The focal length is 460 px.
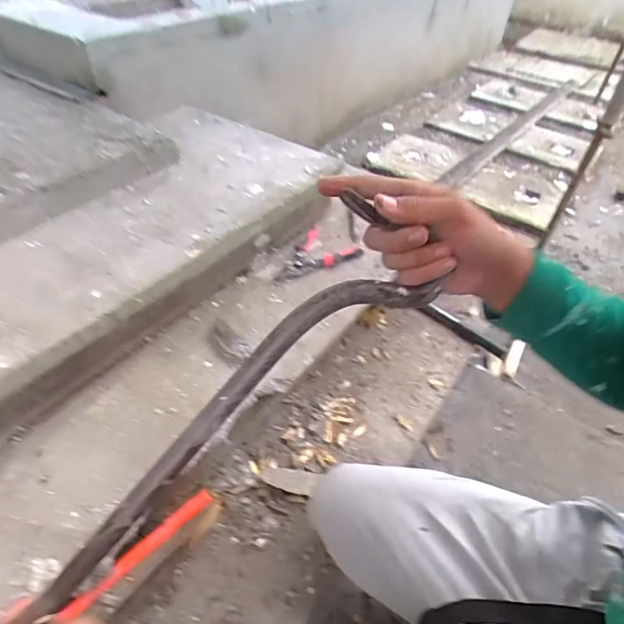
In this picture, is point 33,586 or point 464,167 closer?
point 33,586

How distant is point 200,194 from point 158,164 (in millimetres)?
143

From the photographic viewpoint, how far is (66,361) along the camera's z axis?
705 mm

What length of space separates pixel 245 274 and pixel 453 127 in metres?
1.92

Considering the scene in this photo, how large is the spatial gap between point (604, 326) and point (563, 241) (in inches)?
56.28

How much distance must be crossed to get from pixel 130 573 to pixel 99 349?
33.8 centimetres

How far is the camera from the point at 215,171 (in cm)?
109.2

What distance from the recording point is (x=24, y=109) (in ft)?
3.60

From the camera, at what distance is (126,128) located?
1.07 metres

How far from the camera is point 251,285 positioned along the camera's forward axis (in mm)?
1008

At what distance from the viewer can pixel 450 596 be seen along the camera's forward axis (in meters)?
0.51

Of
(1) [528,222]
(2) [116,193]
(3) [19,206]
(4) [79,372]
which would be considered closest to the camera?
(4) [79,372]

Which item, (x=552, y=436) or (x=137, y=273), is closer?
(x=137, y=273)

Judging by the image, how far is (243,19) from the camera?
1.53m

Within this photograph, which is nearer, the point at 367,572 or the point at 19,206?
the point at 367,572

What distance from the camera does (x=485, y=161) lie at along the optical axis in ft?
6.20

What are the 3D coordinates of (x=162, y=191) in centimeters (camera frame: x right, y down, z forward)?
(-33.4, -26.7, 102.1)

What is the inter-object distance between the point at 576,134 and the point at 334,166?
193.3 cm

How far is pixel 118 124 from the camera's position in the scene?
1.08 m

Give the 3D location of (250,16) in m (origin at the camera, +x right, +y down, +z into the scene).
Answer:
(-0.202, -0.969, 1.510)

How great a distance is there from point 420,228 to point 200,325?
0.64m

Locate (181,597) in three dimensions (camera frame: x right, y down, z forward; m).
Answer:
(-0.200, 0.438, 0.697)

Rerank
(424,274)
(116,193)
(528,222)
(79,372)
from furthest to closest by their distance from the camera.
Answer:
(528,222)
(116,193)
(79,372)
(424,274)
